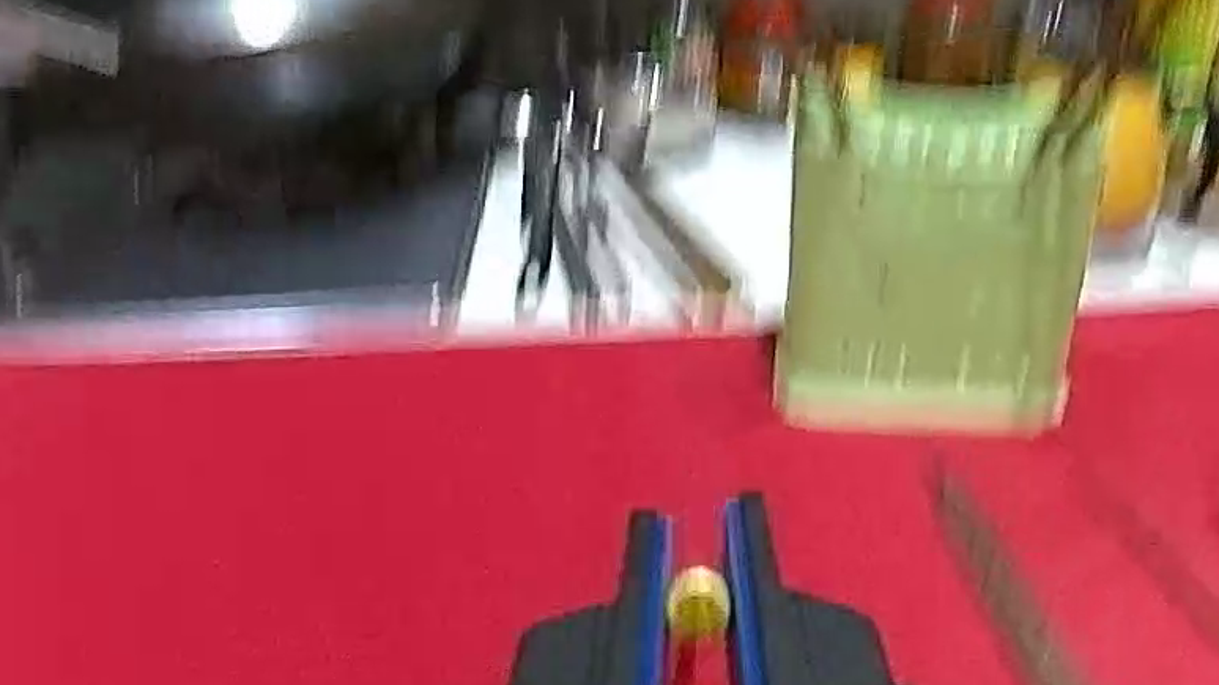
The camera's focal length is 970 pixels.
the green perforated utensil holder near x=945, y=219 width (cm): 13.0
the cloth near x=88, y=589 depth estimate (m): 0.315
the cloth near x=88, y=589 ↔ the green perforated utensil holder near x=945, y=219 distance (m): 0.380
